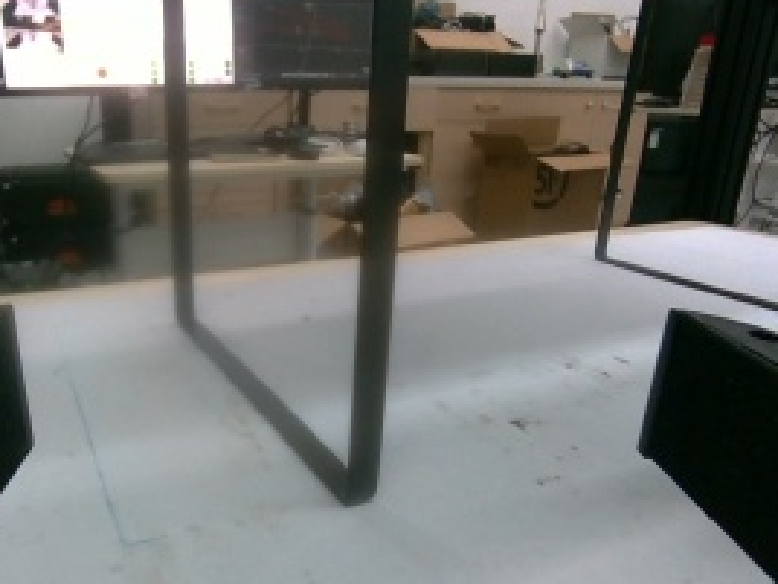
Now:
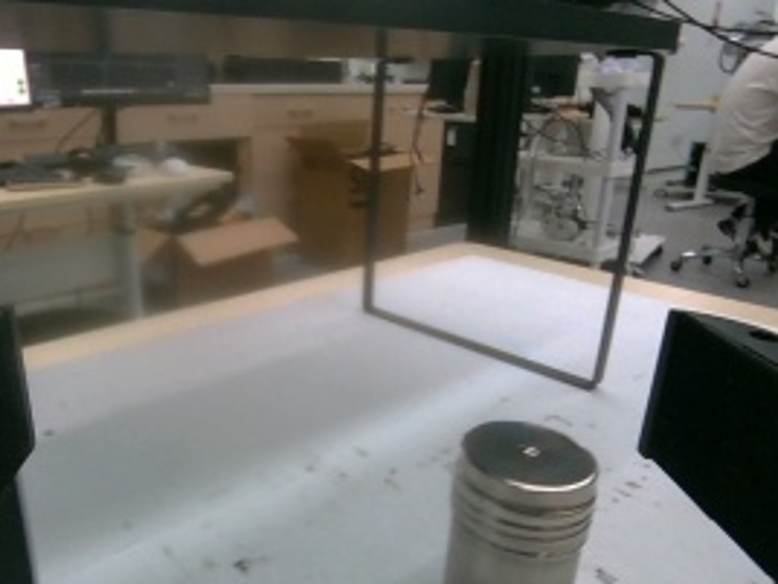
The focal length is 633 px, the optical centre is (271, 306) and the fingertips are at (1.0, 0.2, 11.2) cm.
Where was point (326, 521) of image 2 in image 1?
[596, 404]
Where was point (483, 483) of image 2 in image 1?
out of view
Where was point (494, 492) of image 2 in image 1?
out of view
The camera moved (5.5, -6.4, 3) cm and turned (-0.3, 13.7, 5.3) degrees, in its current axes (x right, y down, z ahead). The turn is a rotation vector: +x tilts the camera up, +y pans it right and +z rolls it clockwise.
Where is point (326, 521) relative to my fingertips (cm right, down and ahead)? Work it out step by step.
Match in image 1: (596, 404)
Lens distortion: small
Without the rotation = (596, 404) rotated by (0.3, -13.7, -5.3) degrees = (429, 371)
Parallax in y = 371 − 521 = -150 px
Pixels from centre = 371 − 306 = 65 px
Depth = (focal length × move down − pixels from centre × move ahead) / parallax = (633 × (-6.4) − 65 × 3) / (-150) = (-4051.2 − 195) / (-150) = -4246.2 / (-150) = 28.3 cm
Right of the camera = (x − centre x) × depth / focal length = (326 − 271) × 28.3 / 633 = 2.5 cm
Down from the camera = (y − centre y) × depth / focal length = (521 − 306) × 28.3 / 633 = 9.6 cm
Offset = (right, down, depth) − fingertips = (2.5, 9.6, 28.3) − (1.0, 0.2, 11.2) = (1.5, 9.4, 17.1) cm
Between the fingers? no
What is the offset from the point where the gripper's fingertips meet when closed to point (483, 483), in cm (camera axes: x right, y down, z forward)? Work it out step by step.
Match in image 1: out of view, so can't triangulate
Depth by eye ≈ 18.4 cm
Right of the camera = (x − centre x) × depth / focal length = (483 − 271) × 18.4 / 633 = 6.2 cm
Down from the camera = (y − centre y) × depth / focal length = (483 − 306) × 18.4 / 633 = 5.1 cm
Offset = (right, down, depth) − fingertips = (6.2, 5.1, 18.4) − (1.0, 0.2, 11.2) = (5.2, 4.9, 7.2) cm
Between the fingers? no
